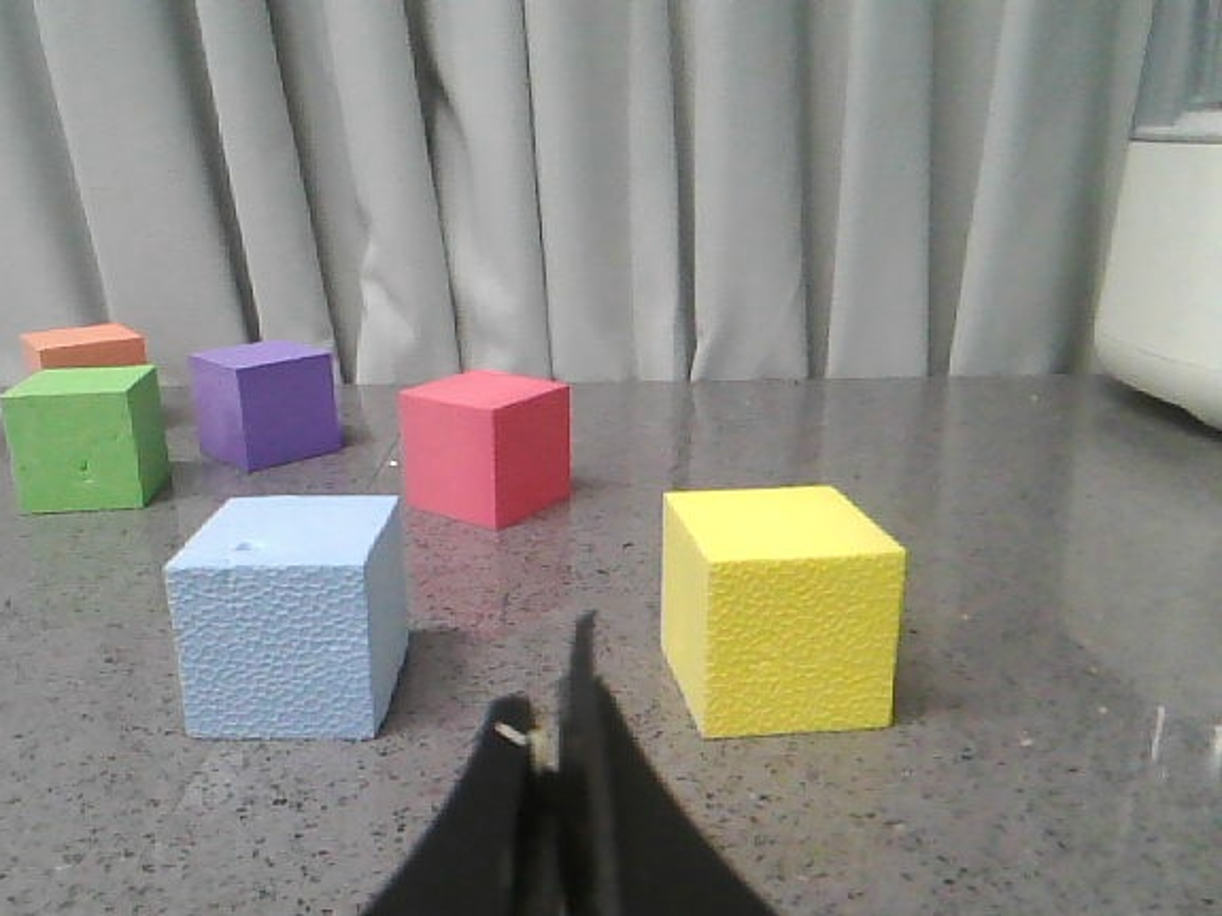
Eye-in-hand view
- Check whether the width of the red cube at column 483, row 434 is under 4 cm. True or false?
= False
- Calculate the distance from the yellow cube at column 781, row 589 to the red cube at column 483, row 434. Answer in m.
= 0.206
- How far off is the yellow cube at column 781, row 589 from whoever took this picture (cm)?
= 30.7
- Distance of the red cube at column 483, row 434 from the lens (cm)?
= 48.1
